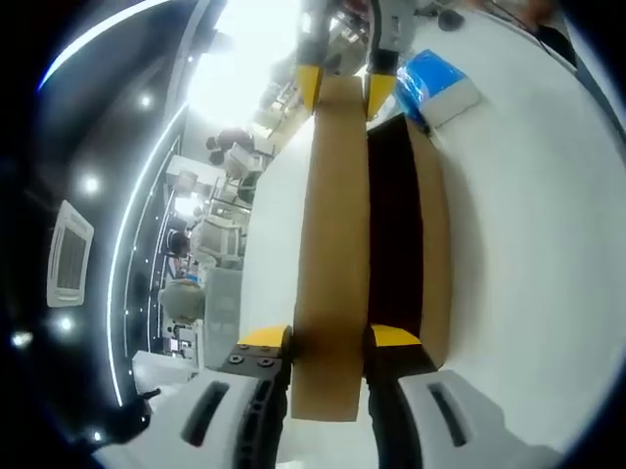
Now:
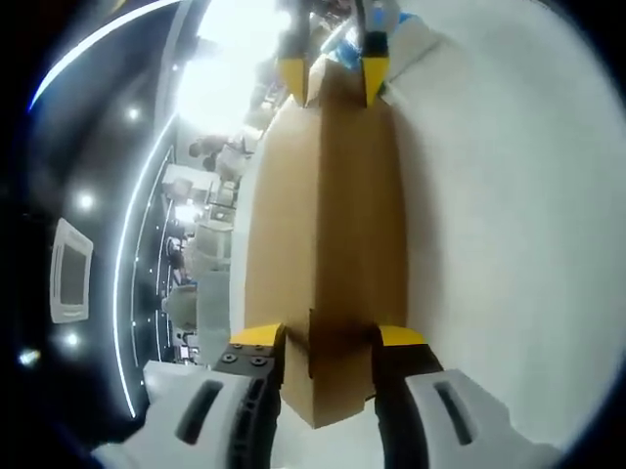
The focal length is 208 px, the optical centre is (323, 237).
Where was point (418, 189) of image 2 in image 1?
[459, 222]
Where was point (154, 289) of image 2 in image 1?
[148, 279]
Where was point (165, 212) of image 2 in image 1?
[166, 203]
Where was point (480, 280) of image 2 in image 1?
[498, 290]
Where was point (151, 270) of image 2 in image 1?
[147, 260]
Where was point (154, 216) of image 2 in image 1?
[154, 206]
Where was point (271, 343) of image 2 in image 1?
on the gripper
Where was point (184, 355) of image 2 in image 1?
[173, 347]
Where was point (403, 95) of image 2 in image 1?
[449, 141]
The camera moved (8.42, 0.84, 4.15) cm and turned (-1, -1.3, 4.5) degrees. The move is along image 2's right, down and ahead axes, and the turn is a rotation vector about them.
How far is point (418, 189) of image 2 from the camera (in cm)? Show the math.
In image 1: (459, 222)
Lens distortion: too large to triangulate
Estimated depth ≈ 16.8 cm
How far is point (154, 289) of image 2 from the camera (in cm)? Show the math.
In image 1: (148, 279)
Lens distortion: too large to triangulate
Estimated depth ≈ 361.4 cm
